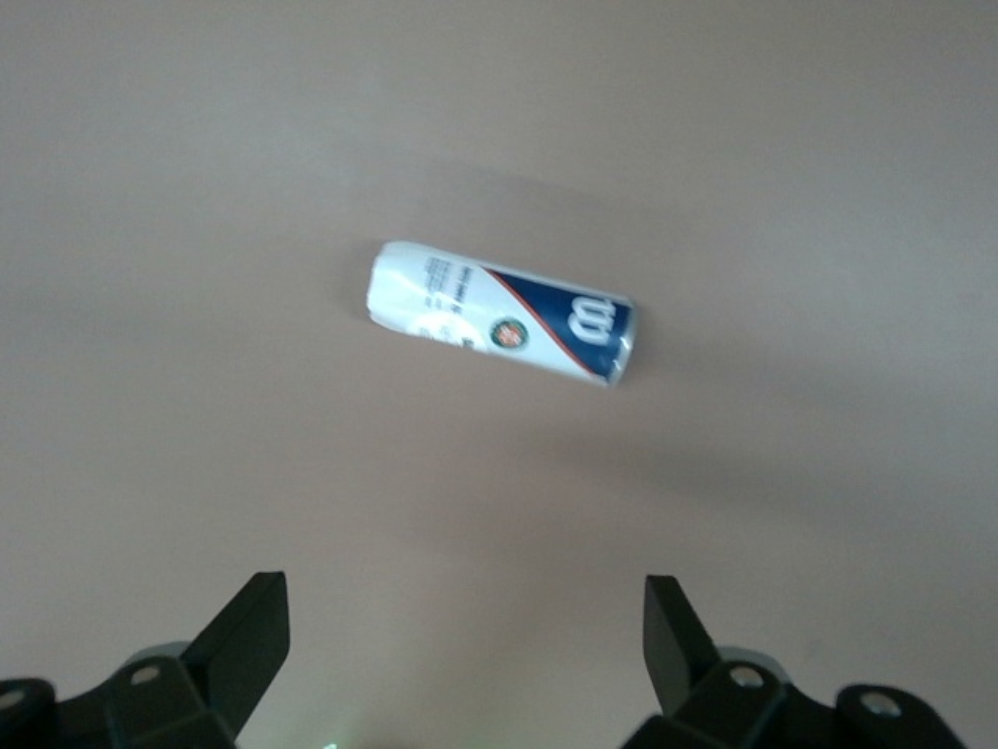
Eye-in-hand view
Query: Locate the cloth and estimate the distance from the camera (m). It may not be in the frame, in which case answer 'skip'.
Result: skip
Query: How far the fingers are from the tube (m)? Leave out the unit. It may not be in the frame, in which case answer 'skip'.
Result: 0.33
